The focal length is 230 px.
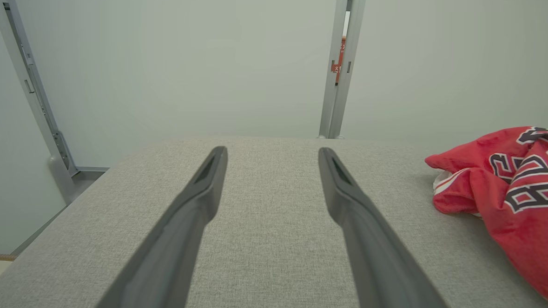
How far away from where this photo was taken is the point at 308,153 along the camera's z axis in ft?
1.41

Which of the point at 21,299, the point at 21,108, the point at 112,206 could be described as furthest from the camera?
the point at 21,108

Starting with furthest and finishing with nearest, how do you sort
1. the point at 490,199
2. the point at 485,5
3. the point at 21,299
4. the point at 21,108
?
the point at 485,5
the point at 21,108
the point at 490,199
the point at 21,299

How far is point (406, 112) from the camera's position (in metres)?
0.79

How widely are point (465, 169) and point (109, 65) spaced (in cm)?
91.1

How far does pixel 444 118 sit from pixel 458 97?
0.08 metres

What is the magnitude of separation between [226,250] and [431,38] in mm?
815

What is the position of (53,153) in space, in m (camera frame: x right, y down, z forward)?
(-0.639, -0.001, 0.611)

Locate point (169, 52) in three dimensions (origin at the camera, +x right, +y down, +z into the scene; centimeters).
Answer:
(-32.3, -31.4, 66.7)

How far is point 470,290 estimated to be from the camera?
0.22 meters

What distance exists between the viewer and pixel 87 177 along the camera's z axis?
88.8 centimetres

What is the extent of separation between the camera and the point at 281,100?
0.75m

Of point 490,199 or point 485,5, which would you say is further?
point 485,5

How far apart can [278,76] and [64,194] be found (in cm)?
75.6

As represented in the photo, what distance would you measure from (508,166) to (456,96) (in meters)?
0.64

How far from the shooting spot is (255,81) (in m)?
0.72

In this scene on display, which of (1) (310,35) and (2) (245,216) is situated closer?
(2) (245,216)

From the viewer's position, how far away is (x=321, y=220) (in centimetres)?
28.4

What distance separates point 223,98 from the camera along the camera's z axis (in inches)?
29.25

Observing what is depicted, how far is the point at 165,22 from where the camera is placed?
62.6cm

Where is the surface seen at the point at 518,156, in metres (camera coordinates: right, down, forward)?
(0.284, 0.003, 0.259)

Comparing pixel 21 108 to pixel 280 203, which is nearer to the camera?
pixel 280 203

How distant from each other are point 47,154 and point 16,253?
0.861 ft
